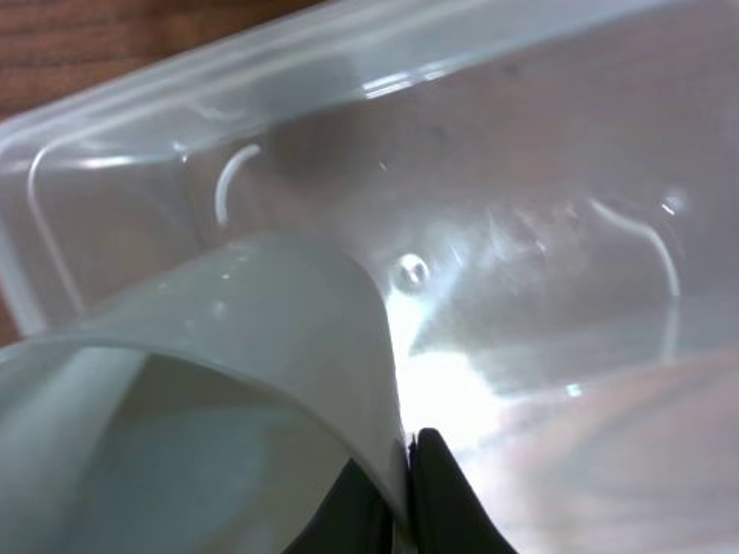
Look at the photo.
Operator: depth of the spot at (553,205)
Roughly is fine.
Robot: Maybe 22 cm.
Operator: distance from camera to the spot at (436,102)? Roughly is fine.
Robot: Somewhere near 21 cm.
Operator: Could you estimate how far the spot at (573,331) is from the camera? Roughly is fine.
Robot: 23 cm from the camera.
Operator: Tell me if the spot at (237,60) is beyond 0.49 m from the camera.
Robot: no
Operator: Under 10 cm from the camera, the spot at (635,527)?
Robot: no
